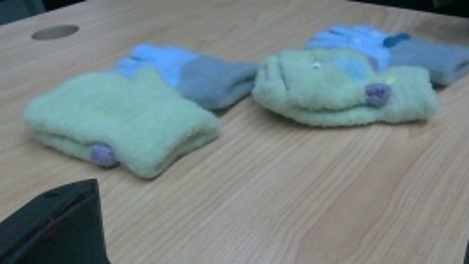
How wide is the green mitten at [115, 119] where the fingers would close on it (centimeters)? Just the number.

10.3

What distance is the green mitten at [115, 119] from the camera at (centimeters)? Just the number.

22.3

